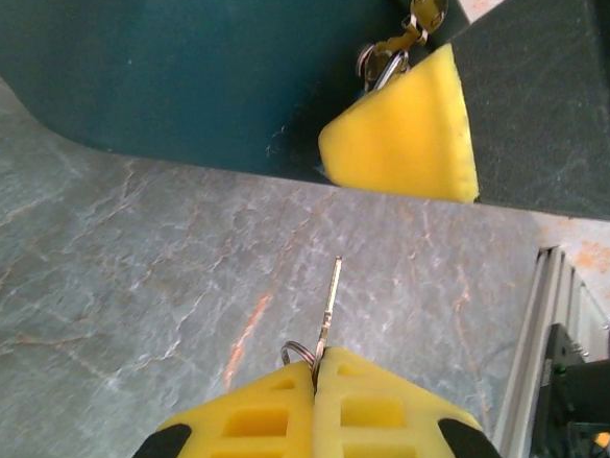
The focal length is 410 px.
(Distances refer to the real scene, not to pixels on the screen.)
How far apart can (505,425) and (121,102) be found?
368mm

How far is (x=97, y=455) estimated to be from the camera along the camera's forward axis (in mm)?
146

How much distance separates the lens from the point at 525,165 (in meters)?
0.090

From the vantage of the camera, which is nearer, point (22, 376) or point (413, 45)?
point (413, 45)

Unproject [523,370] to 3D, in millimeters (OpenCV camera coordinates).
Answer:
(210, 136, 390)

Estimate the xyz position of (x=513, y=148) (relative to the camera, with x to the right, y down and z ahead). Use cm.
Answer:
(4.6, -1.8, 9.0)

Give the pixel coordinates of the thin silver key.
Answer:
[331,299]

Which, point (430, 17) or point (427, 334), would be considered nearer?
point (430, 17)

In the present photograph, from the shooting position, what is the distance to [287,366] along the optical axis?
0.088 m

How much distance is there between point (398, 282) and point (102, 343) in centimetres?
21.3

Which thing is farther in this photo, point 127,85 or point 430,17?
point 430,17

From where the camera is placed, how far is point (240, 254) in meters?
0.224

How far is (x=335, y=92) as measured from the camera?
0.117 metres

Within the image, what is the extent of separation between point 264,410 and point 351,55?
90mm

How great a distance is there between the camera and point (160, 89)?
80 millimetres

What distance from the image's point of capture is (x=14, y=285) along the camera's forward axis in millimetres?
150

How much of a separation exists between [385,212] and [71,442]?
0.865 feet

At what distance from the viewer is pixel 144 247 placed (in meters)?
0.189
